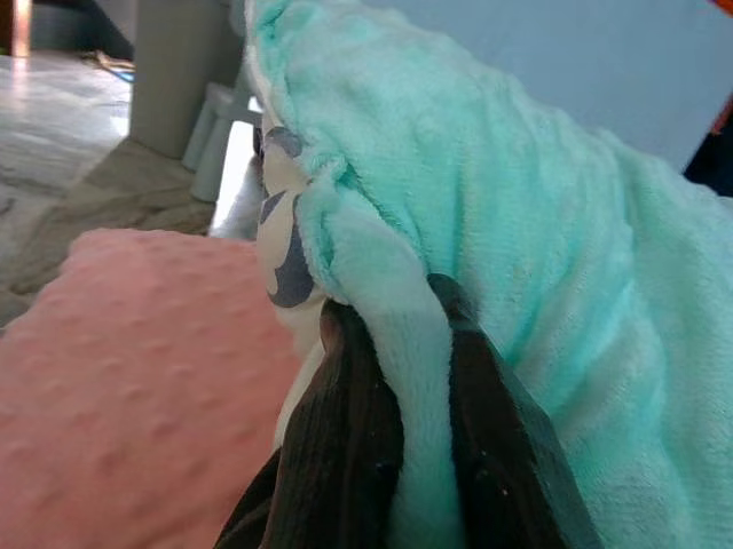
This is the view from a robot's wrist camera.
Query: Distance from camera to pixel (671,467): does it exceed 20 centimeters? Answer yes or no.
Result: no
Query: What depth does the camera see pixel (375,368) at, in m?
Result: I'd estimate 0.064 meters.
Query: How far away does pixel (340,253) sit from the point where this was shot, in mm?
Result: It's 78 millimeters away.
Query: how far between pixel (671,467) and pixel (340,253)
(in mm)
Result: It's about 75 millimeters.
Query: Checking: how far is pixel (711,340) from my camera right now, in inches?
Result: Roughly 4.0 inches.
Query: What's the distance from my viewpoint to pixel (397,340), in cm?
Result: Somewhere near 6.5 centimeters.
